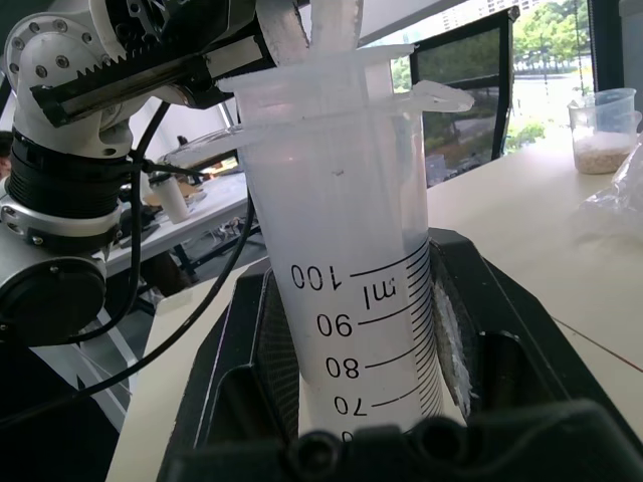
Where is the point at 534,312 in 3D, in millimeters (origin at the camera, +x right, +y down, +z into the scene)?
(35, 12, 63)

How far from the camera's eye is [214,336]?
0.222 feet

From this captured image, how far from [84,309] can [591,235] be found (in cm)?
46.4

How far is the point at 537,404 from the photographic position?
0.202 ft

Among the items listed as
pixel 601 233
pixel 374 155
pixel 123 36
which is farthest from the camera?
pixel 601 233

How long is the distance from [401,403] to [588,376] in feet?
0.11

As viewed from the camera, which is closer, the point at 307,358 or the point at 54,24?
the point at 307,358

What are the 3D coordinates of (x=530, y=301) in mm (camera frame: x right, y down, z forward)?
(35, 10, 64)

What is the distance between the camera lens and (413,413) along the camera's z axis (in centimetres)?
8.1

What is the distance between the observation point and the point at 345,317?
72 mm

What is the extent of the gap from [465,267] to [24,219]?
9.52 inches

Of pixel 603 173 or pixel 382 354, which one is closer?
pixel 382 354

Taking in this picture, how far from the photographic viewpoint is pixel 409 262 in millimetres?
72

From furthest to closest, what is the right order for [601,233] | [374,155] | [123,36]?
1. [601,233]
2. [123,36]
3. [374,155]

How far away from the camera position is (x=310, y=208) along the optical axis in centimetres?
6.7

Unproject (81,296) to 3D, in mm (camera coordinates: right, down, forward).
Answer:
(-146, 35, 245)

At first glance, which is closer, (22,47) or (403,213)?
(403,213)

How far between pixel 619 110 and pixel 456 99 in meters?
0.56

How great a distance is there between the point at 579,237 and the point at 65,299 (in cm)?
46.1

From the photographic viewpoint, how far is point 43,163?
0.690 ft

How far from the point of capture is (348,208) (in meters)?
0.07

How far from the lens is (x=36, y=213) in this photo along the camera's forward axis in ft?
0.72

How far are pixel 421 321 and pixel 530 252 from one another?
1.290 ft
